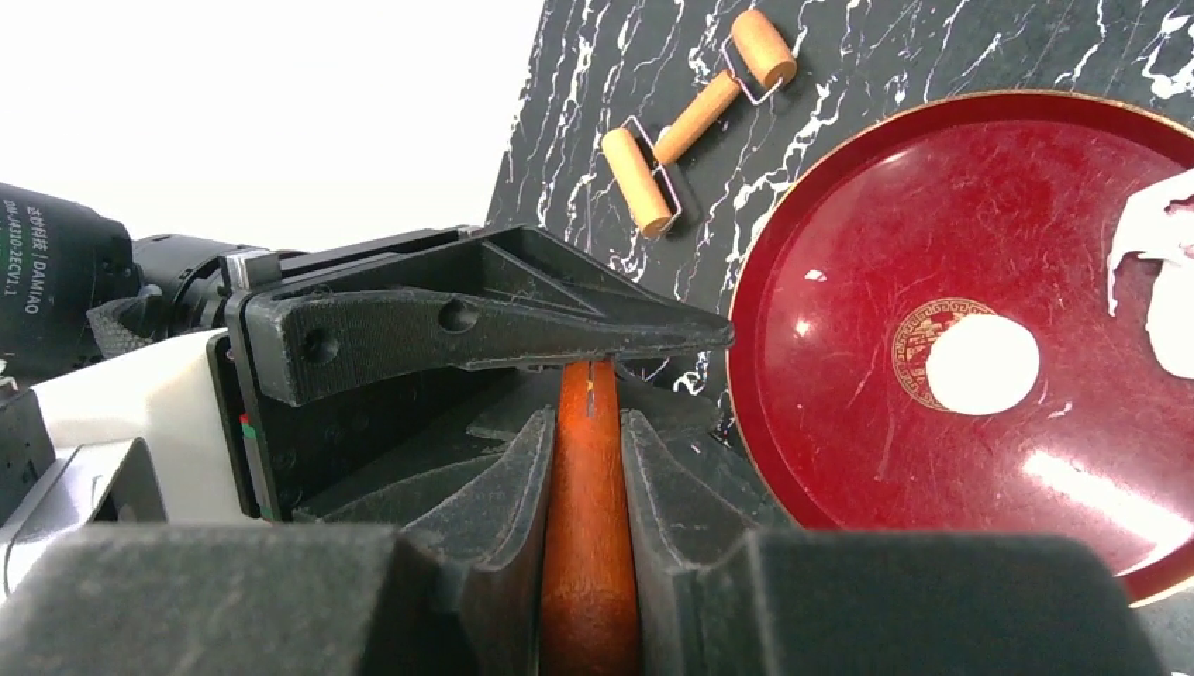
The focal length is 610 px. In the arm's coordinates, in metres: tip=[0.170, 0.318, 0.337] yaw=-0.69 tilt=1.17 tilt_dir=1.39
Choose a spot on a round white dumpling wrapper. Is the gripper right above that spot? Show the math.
Round white dumpling wrapper: at (984, 352)
Going straight down, the gripper lands at: (981, 392)
Offset right in the picture ≈ 0.003 m
Offset up in the picture ≈ 0.023 m
Picture right, in the arm's axes = (cos(yaw), sin(yaw)) = (cos(-0.69), sin(-0.69)) = (0.771, -0.637)
Picture up, in the arm's axes = (-sin(yaw), cos(yaw)) = (0.637, 0.771)
Move = offset right × picture right + offset up × picture up = 0.003 × (0.771, -0.637) + 0.023 × (0.637, 0.771) = (0.017, 0.016) m
Target = tip + move = (0.170, 0.318) + (0.017, 0.016) = (0.187, 0.334) m
Distance to move = √(0.017² + 0.016²) = 0.023 m
Lined up (within 0.02 m)? 0.023 ≥ 0.02, so no
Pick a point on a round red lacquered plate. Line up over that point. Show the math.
Round red lacquered plate: at (942, 224)
Going straight down, the gripper lands at: (981, 392)
Offset right in the picture ≈ -0.018 m
Offset up in the picture ≈ 0.104 m
Picture right, in the arm's axes = (cos(yaw), sin(yaw)) = (cos(-0.69), sin(-0.69)) = (0.771, -0.637)
Picture up, in the arm's axes = (-sin(yaw), cos(yaw)) = (0.637, 0.771)
Move = offset right × picture right + offset up × picture up = -0.018 × (0.771, -0.637) + 0.104 × (0.637, 0.771) = (0.052, 0.092) m
Target = tip + move = (0.170, 0.318) + (0.052, 0.092) = (0.222, 0.410) m
Distance to move = √(0.052² + 0.092²) = 0.106 m
Lined up before moving (within 0.02 m)? 0.106 ≥ 0.02, so no
